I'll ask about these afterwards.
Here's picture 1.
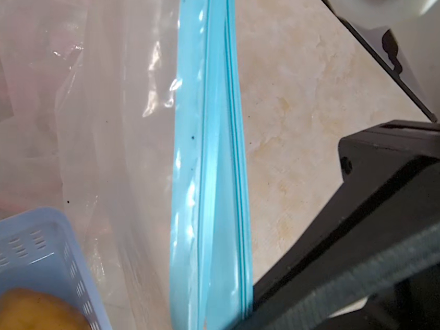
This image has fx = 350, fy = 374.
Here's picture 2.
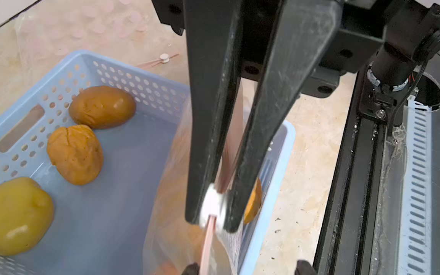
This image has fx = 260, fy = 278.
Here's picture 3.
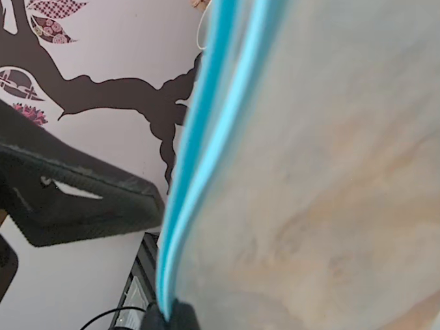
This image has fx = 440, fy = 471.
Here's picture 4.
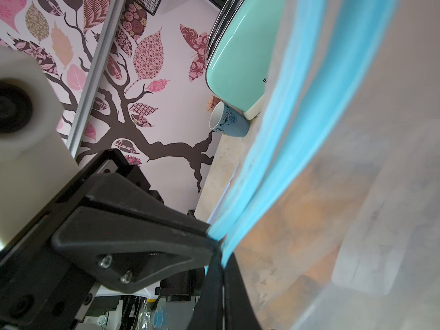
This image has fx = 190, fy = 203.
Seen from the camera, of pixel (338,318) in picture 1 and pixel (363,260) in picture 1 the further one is pixel (338,318) in picture 1.
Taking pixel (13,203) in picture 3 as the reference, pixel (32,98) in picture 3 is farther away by 0.501m.
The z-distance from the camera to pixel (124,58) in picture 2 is 0.509m.
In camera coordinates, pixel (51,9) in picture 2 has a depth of 0.602m.
